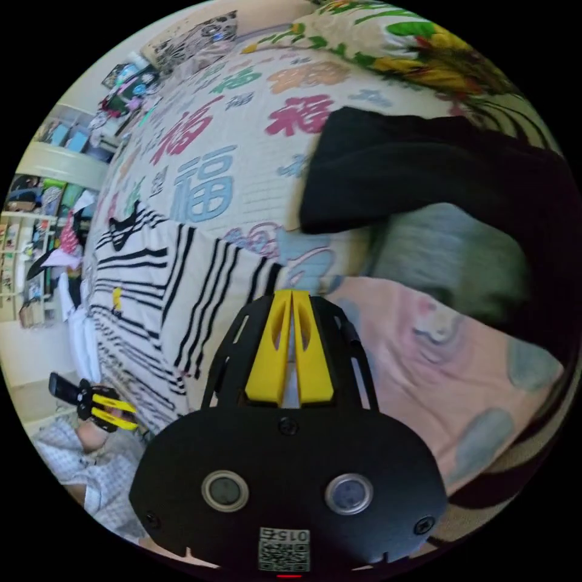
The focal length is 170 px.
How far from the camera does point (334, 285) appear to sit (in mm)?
133

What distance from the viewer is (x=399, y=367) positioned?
0.263 ft

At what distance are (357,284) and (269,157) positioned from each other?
181 millimetres

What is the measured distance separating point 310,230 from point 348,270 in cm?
5.1

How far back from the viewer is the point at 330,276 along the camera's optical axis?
0.513 ft

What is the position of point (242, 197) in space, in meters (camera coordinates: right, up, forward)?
(-0.053, 0.113, 0.173)

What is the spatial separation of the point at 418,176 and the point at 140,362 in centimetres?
46.4

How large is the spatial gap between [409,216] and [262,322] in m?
0.12

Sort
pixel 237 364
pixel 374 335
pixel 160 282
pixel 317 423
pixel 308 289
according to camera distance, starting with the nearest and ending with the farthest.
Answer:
pixel 317 423 → pixel 237 364 → pixel 374 335 → pixel 308 289 → pixel 160 282

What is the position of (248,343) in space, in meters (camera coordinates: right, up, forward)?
(-0.019, -0.023, 0.078)

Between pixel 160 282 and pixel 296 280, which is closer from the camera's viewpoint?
pixel 296 280

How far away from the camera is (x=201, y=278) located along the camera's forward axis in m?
0.19

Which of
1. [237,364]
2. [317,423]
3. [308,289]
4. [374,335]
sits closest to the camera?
[317,423]

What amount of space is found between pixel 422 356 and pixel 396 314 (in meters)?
0.03

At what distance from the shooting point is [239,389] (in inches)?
2.34

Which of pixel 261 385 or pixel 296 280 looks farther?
pixel 296 280

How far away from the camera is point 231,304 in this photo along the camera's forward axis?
7.14 inches

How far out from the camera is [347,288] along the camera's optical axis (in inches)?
4.50

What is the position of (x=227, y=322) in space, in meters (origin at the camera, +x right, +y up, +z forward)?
(-0.070, -0.031, 0.187)

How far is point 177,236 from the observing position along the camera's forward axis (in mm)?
200

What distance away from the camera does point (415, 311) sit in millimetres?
81

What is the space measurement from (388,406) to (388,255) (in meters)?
0.10

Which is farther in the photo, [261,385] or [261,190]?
[261,190]
